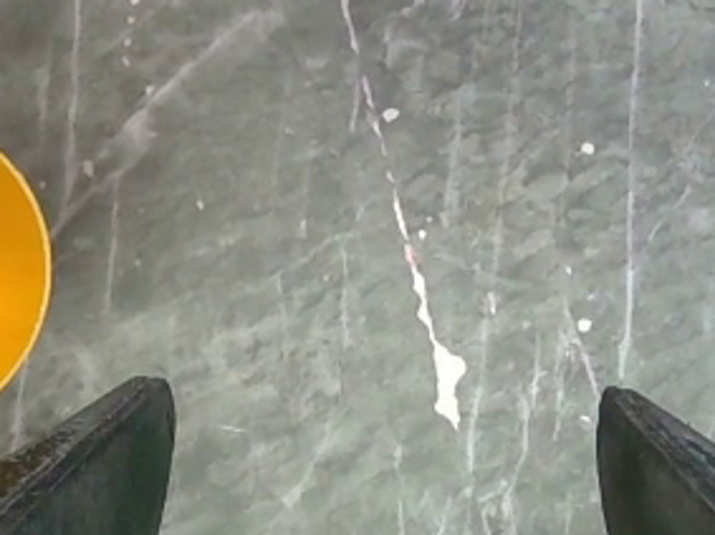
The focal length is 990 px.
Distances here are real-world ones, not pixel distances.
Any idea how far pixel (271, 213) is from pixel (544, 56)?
About 17.8 cm.
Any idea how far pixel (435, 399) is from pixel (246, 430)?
About 9.0 cm.
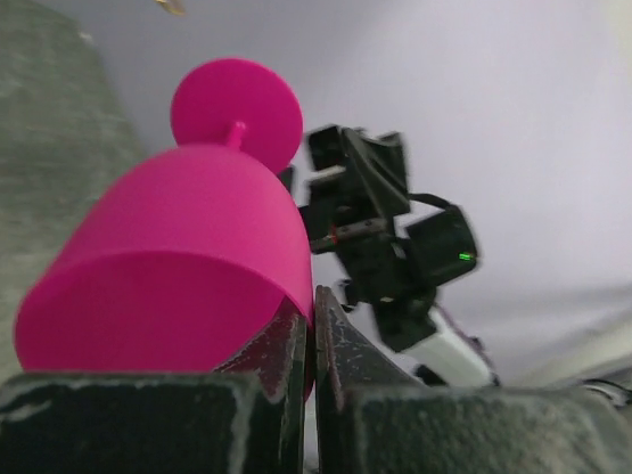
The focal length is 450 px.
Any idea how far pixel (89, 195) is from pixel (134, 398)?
About 70.2 cm.
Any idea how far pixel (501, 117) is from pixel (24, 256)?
About 78.3 cm.
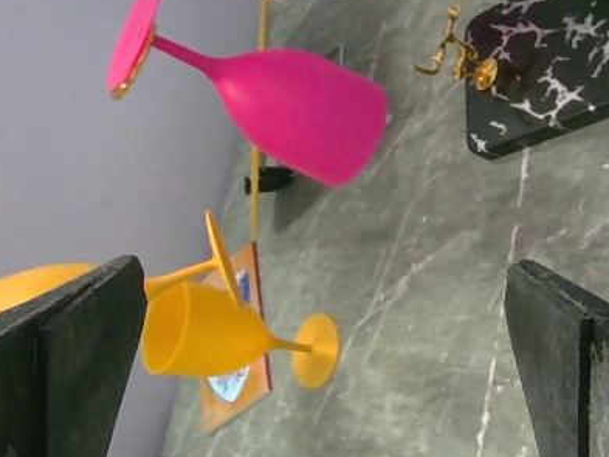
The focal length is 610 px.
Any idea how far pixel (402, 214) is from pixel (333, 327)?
About 13.2 cm.
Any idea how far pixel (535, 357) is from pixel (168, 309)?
About 47.7 cm.
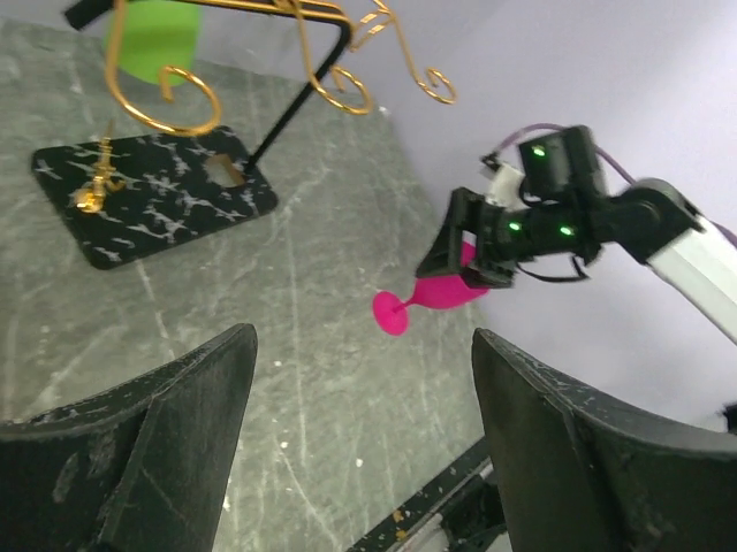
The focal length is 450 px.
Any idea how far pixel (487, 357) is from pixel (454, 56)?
About 91.3 cm.
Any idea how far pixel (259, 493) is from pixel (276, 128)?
About 42.8 cm.
